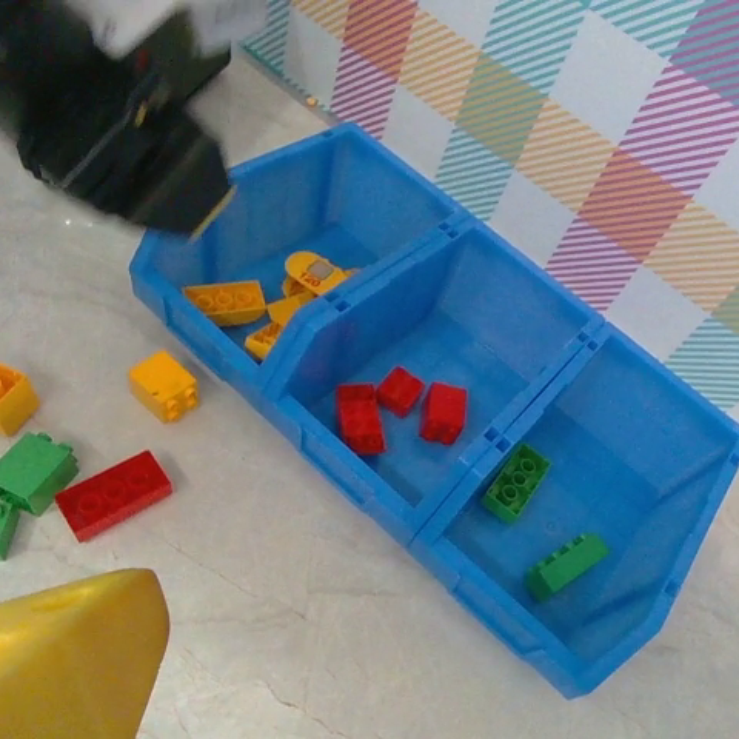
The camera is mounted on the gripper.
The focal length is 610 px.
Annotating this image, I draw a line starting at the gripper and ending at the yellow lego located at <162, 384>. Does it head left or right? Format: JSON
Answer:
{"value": "left"}
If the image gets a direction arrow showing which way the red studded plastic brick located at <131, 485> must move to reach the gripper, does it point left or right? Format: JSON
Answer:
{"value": "right"}
